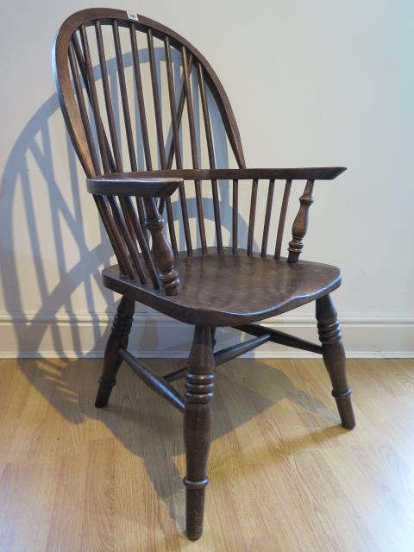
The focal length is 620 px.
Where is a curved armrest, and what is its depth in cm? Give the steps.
Location: (237, 173)
Opposite edges: (103, 177), (344, 170)
Size in the image = √((344 - 103)² + (177 - 170)²) = 241 px
True size ≈ 60.7 cm
Depth = focal length × true size / size in the image = 620 × 60.7 / 241 = 156.2 cm
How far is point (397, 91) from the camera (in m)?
1.780
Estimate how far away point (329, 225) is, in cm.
188.1
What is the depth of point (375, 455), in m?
1.504
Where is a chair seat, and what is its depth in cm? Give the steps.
Location: (232, 287)
Opposite edges: (108, 287), (339, 282)
Size in the image = √((339 - 108)² + (287 - 282)²) = 231 px
True size ≈ 50.6 cm
Depth = focal length × true size / size in the image = 620 × 50.6 / 231 = 135.8 cm
